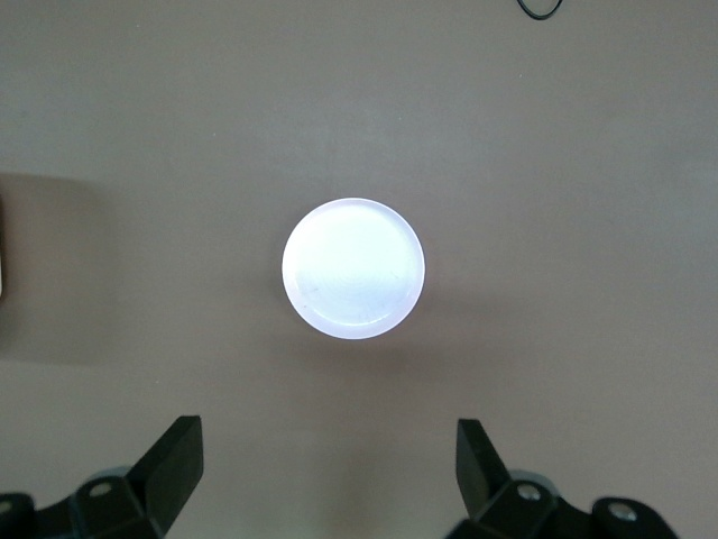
Tell me the distance from the viewpoint to the surface at (348, 285). Roughly is fine.
About 58 cm.
How far is the surface at (26, 146) to the surface at (481, 181)? Roughly is fine.
About 60 cm.
The surface at (692, 92) — depth? Roughly is fine.
About 54 cm.
